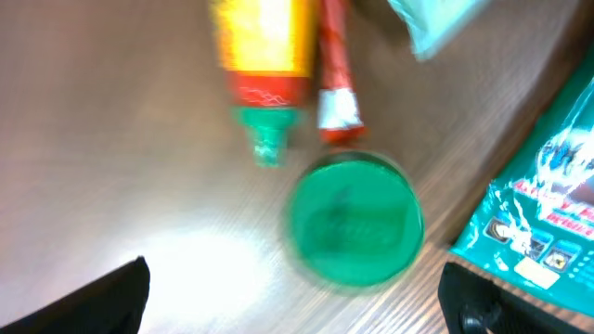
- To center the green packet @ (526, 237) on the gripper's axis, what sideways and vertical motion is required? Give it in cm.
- 13.9 cm to the right, 4.1 cm down
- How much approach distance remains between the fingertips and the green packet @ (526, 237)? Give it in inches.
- 2.9 in
